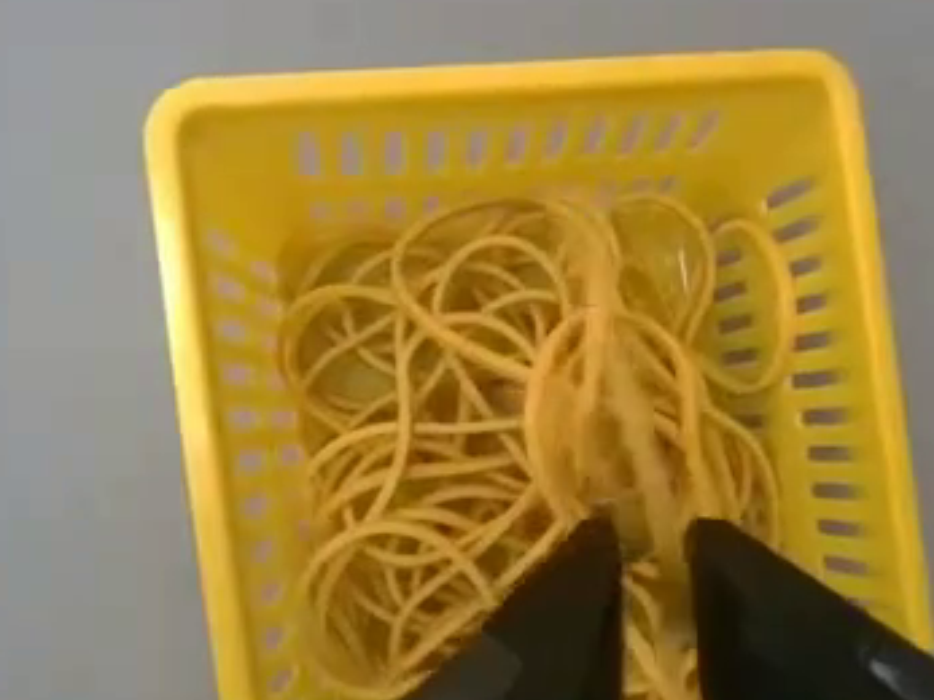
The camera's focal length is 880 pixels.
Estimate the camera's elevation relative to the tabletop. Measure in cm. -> approx. 19.4 centimetres
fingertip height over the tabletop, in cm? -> approx. 9.0 centimetres
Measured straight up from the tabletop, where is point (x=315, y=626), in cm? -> approx. 2.9 centimetres
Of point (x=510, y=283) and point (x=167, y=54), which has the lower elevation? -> point (x=167, y=54)
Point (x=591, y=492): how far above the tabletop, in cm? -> approx. 3.3 centimetres
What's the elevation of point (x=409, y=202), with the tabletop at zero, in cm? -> approx. 2.7 centimetres
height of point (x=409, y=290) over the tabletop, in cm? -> approx. 2.2 centimetres
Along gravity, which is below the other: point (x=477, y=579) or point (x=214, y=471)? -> point (x=477, y=579)
